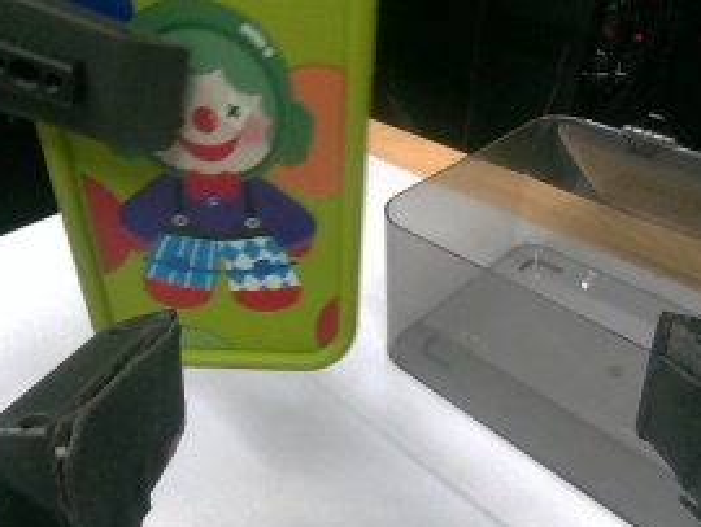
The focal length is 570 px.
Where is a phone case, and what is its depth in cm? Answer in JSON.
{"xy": [211, 224], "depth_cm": 14.1}
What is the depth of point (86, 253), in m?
0.146
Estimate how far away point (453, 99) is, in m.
1.605
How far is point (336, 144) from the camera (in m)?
0.129
